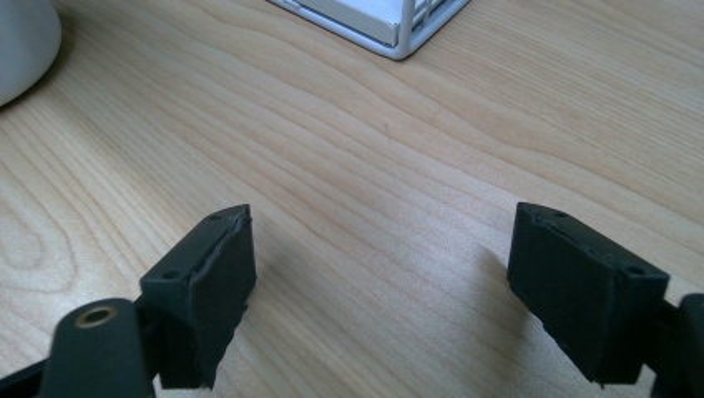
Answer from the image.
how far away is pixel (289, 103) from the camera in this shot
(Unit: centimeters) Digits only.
13.6
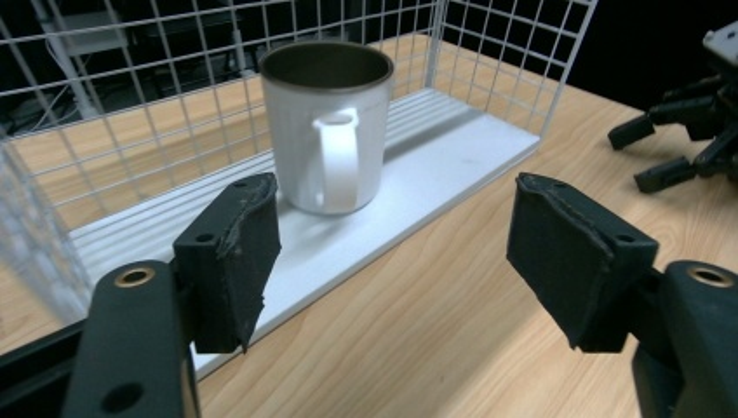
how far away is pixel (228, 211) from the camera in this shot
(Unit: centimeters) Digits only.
8.5
